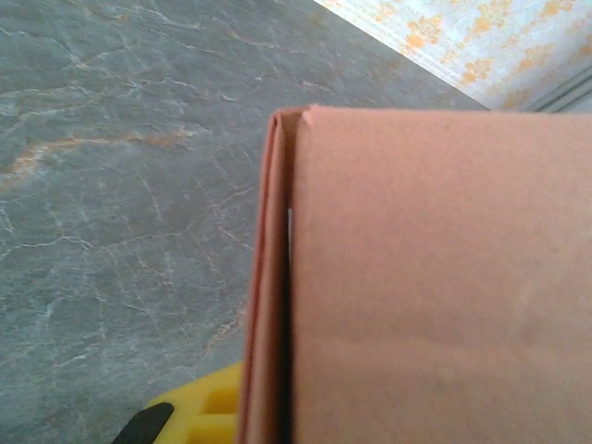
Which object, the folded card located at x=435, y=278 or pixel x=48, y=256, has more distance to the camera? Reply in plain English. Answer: It would be pixel x=48, y=256.
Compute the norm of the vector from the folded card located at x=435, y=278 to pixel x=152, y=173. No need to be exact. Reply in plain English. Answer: Close to 0.17 meters.
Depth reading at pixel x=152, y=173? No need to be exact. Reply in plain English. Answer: It's roughly 0.18 meters from the lens.
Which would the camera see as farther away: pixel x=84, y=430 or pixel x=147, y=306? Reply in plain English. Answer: Looks like pixel x=147, y=306.
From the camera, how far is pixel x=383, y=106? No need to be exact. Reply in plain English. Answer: About 0.38 meters.
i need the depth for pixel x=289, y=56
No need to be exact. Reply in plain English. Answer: 0.31 meters or so.
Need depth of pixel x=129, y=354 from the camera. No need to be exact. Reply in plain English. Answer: About 0.14 meters from the camera.
